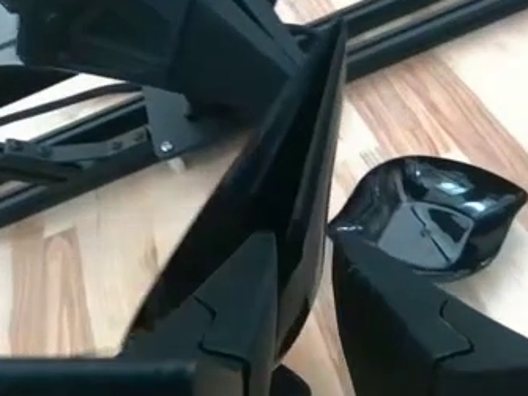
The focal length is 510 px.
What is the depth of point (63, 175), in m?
0.419
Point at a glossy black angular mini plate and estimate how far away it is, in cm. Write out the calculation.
Location: (432, 209)
Edges: (359, 182), (502, 242)
Apparent size = √((502 − 359)² + (242 − 182)²) = 155 px
Actual size ≈ 8.8 cm
Distance = focal length × actual size / apparent size = 510 × 8.8 / 155 = 29.0 cm
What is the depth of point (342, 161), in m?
0.365
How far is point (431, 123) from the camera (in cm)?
36.7
